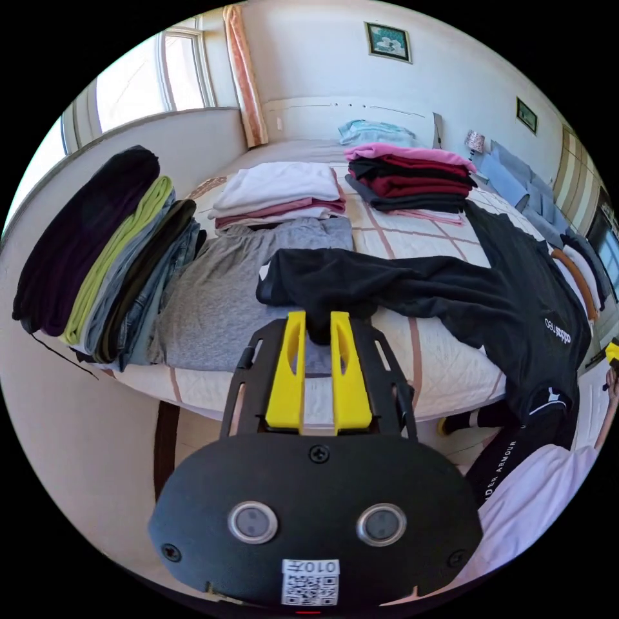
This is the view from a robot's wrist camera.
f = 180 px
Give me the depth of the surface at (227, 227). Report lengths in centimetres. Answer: 40.5
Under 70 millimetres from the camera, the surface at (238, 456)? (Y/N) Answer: Y
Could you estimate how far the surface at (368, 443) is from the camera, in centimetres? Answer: 4.9
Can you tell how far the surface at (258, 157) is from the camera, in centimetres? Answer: 108.9
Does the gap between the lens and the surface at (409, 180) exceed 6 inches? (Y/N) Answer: Y
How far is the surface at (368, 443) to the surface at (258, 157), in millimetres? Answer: 1748
